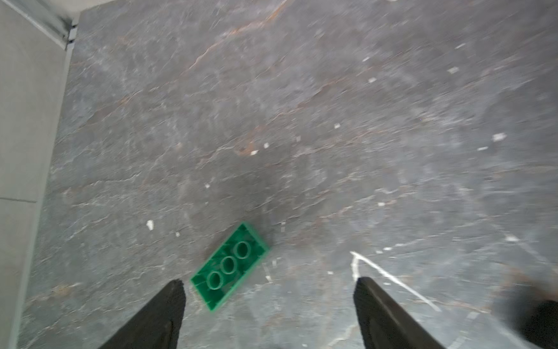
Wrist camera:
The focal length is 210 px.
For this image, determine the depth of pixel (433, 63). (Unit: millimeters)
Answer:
214 millimeters
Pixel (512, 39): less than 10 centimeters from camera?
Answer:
No
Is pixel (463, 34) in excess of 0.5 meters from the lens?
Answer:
No
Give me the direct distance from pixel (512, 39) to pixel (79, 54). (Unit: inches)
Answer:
20.6 inches
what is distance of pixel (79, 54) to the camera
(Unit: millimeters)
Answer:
300 millimeters
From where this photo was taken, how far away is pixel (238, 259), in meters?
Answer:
0.179 meters
